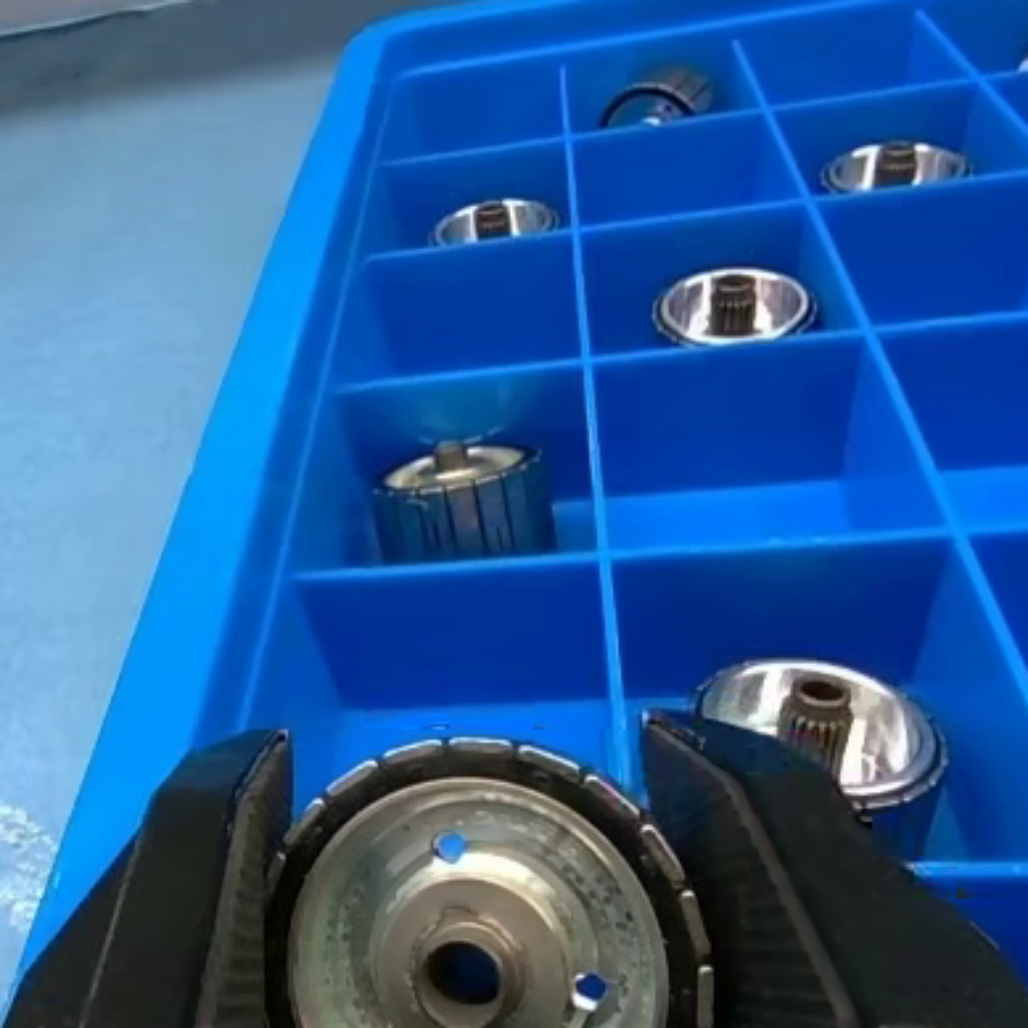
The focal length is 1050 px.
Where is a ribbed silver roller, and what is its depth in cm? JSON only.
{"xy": [466, 498], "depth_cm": 19.1}
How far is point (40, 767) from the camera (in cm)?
21.5
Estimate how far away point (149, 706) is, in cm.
13.3
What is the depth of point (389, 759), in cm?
9.3
